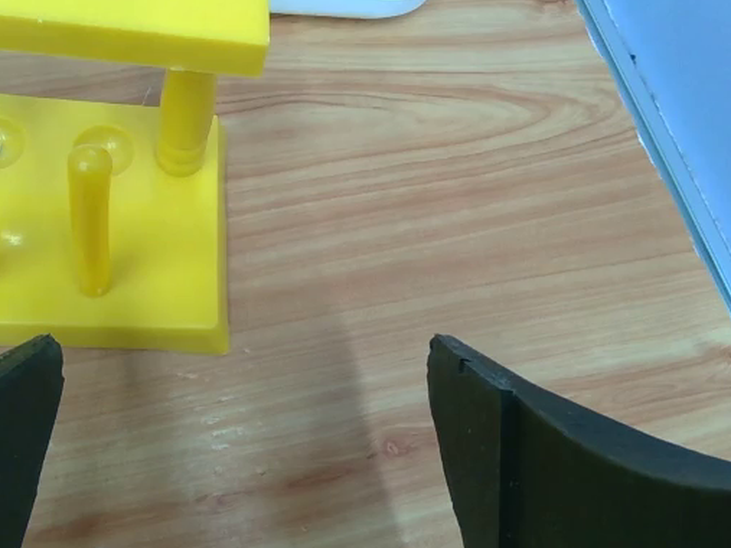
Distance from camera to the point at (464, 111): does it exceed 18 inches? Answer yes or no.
no
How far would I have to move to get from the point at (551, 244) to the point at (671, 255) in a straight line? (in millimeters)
52 millimeters
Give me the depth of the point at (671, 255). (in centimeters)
25.6 centimeters
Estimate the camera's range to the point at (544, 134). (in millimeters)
257 millimeters
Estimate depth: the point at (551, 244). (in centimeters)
23.9 centimeters
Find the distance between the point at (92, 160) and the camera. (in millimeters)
120 millimeters
